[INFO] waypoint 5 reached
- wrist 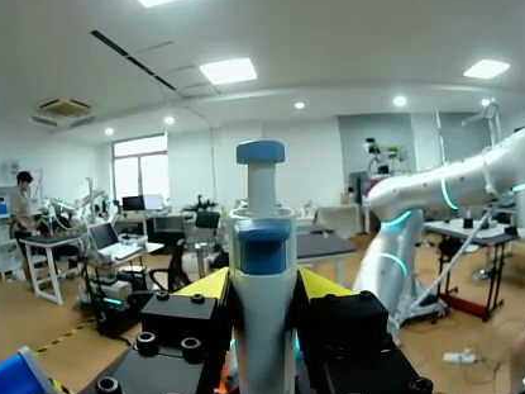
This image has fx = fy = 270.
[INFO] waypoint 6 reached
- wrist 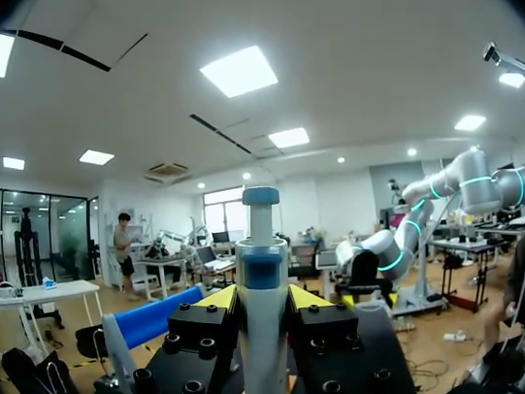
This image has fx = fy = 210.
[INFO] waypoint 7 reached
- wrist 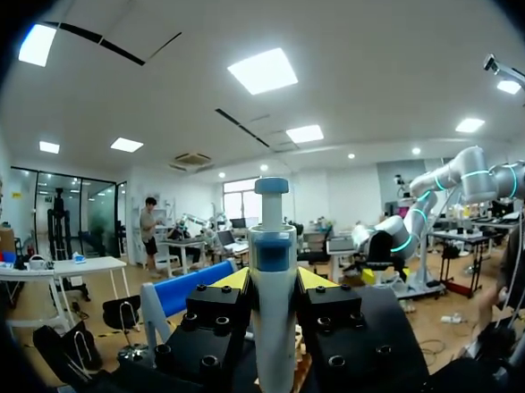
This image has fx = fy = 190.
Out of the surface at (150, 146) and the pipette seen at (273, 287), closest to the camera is the pipette seen at (273, 287).
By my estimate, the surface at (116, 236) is 4.40 m from the camera.
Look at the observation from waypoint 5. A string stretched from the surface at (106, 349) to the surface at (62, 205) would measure 1.54 m.
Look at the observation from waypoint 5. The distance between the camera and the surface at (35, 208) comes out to 3.50 m.
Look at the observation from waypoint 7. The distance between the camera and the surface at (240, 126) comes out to 2.96 m.
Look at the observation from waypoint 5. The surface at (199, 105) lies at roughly 4.05 m from the camera.
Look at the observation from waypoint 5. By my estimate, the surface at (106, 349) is 1.65 m from the camera.
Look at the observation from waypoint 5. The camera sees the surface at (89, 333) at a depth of 1.83 m.
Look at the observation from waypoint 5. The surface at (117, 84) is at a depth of 2.85 m.
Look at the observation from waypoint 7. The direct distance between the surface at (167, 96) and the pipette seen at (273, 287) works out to 2.58 m.
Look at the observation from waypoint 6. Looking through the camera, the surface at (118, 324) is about 0.24 m away.
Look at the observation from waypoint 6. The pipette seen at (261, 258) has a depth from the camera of 0.08 m.
